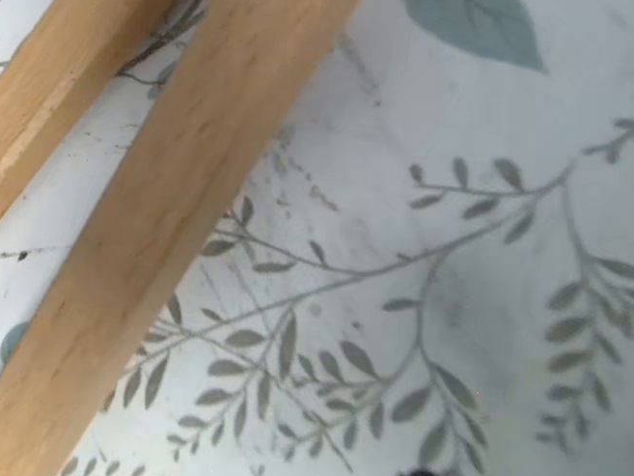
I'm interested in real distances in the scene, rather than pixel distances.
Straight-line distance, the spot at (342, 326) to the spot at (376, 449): 21 millimetres.
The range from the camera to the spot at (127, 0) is 129 millimetres.
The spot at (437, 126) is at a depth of 128 millimetres.
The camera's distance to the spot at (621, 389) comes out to 122 millimetres.
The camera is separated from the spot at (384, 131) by 131 millimetres.
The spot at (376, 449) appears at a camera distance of 132 millimetres.
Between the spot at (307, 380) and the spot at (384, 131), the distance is 48 millimetres.
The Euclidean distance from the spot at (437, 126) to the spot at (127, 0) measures 66 millimetres.
